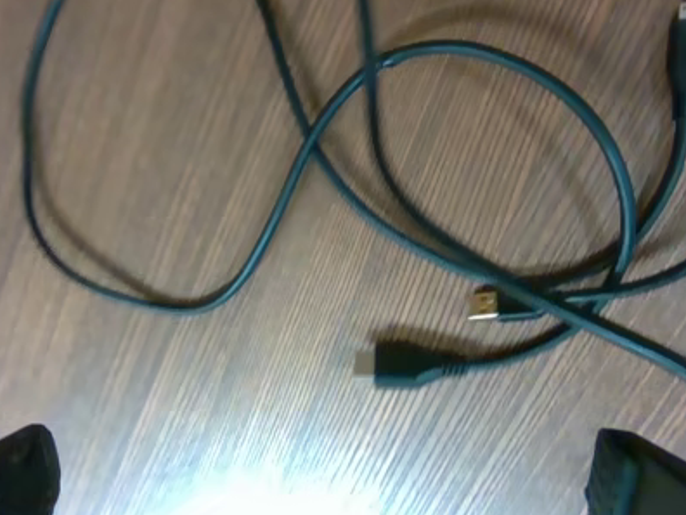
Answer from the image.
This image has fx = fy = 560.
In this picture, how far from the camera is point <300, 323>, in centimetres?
approximately 28.1 cm
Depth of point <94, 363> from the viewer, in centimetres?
approximately 32.2 cm
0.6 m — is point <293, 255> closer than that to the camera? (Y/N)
Y
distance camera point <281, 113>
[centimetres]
approximately 27.2 cm
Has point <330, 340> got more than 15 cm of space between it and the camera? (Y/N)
Y
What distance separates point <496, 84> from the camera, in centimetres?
approximately 24.2 cm
